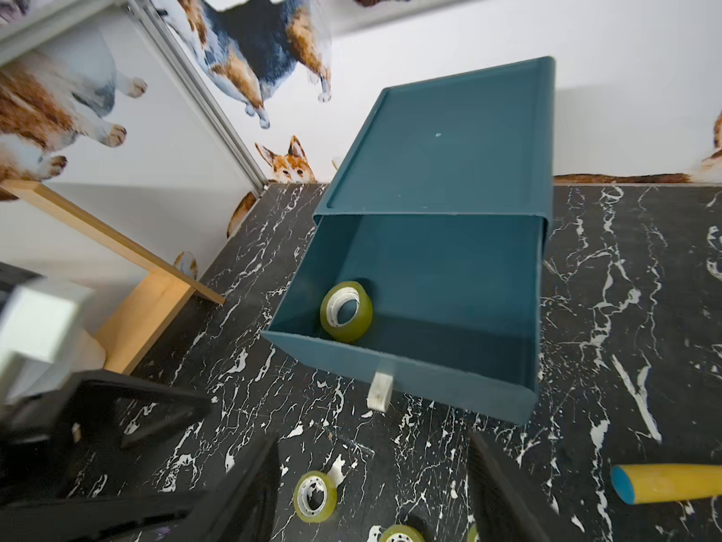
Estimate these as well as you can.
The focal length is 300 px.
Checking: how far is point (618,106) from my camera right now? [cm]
40.2 cm, roughly.
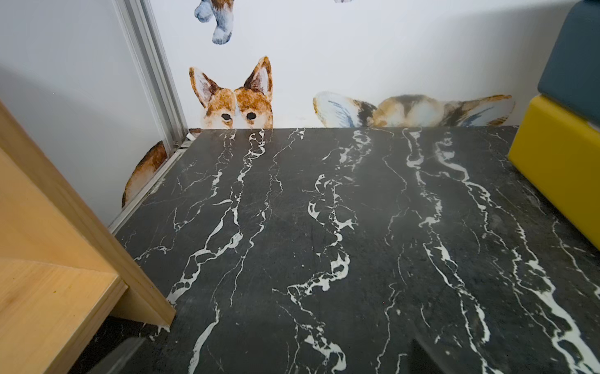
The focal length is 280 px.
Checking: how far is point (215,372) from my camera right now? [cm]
17.8 cm, roughly.
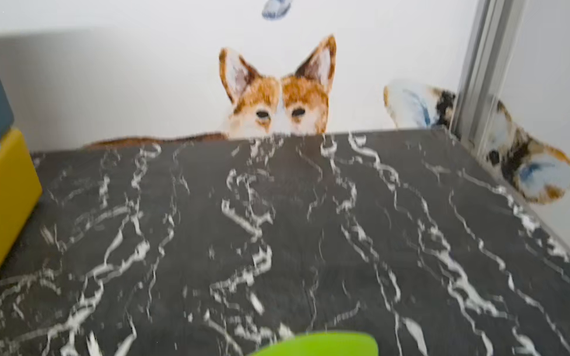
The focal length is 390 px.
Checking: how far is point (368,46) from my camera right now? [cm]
49.5 cm, roughly.
